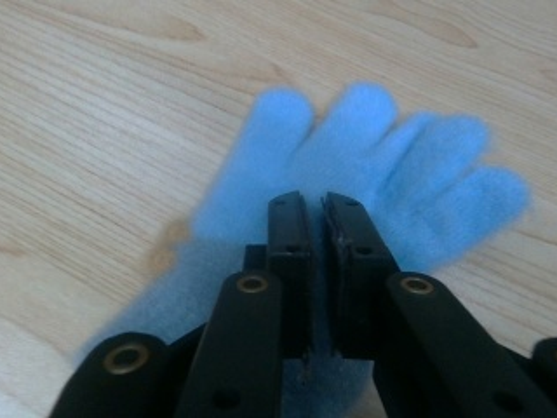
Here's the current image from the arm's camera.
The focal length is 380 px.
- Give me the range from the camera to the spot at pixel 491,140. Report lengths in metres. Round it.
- 0.14 metres
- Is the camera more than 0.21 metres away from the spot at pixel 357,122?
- no
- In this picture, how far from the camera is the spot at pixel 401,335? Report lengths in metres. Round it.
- 0.06 metres
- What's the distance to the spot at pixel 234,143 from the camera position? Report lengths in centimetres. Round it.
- 12 centimetres
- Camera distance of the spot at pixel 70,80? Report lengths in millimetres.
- 126 millimetres
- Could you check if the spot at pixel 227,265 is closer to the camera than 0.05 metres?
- no
